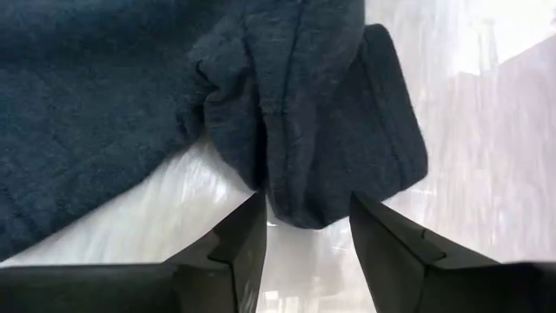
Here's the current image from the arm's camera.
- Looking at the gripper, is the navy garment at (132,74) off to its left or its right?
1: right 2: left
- 2
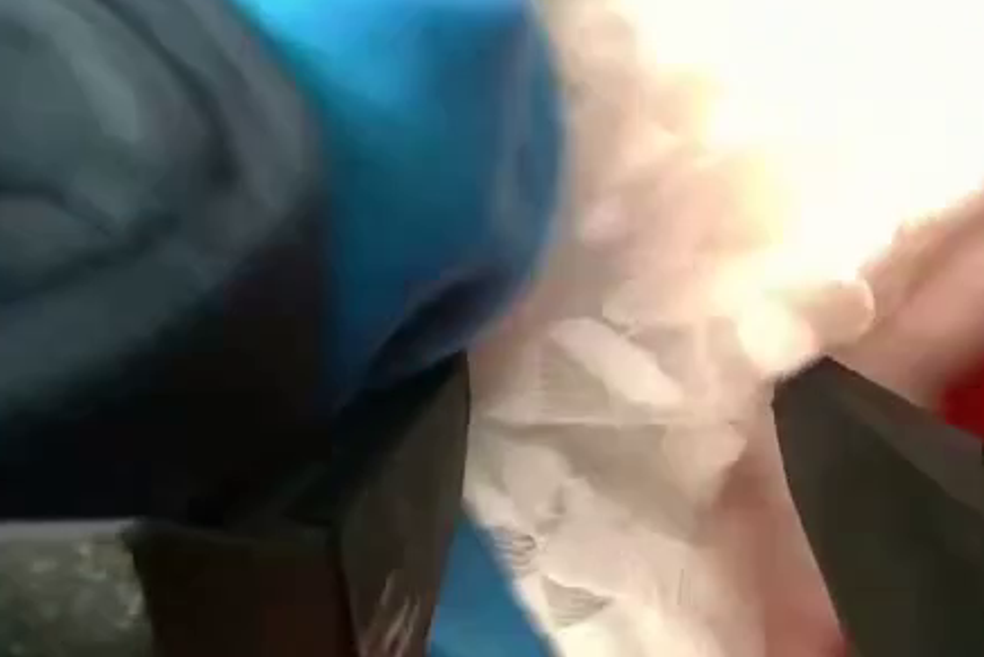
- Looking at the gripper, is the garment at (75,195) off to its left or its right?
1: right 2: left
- 2
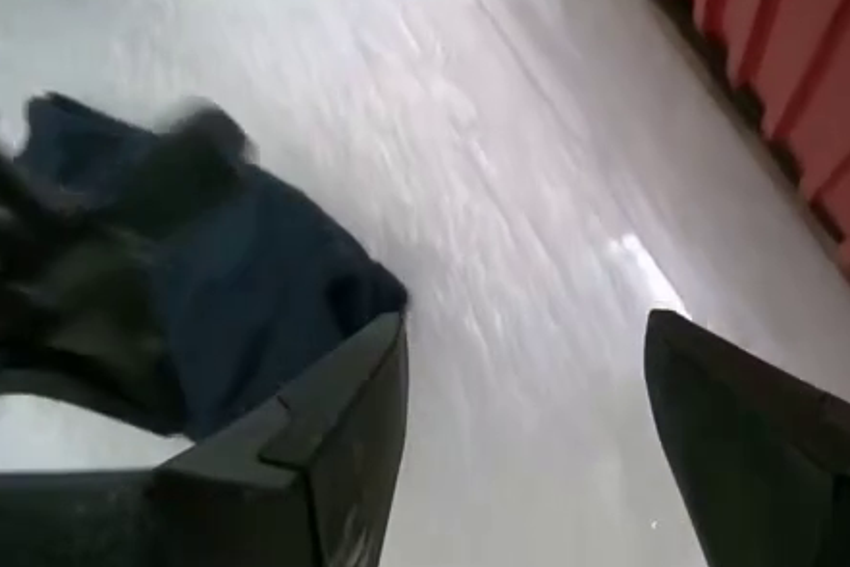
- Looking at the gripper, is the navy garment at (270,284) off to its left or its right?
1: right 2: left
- 2
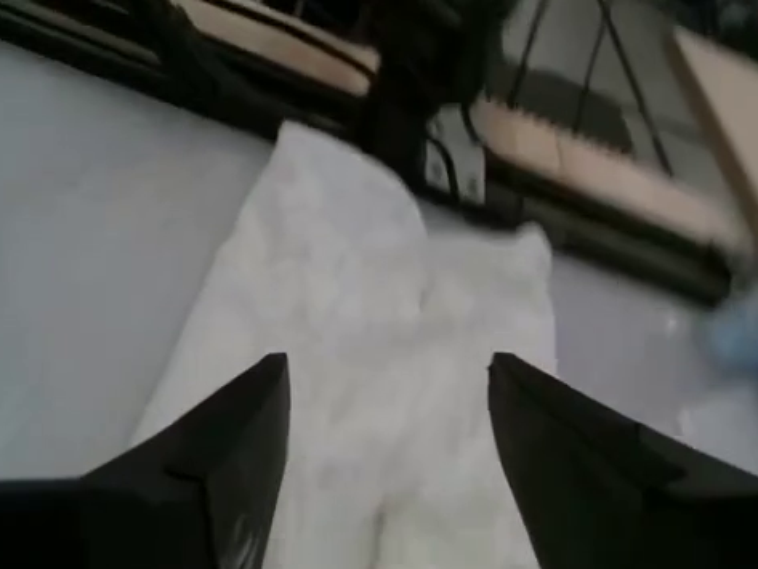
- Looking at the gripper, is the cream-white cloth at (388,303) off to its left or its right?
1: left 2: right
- 2
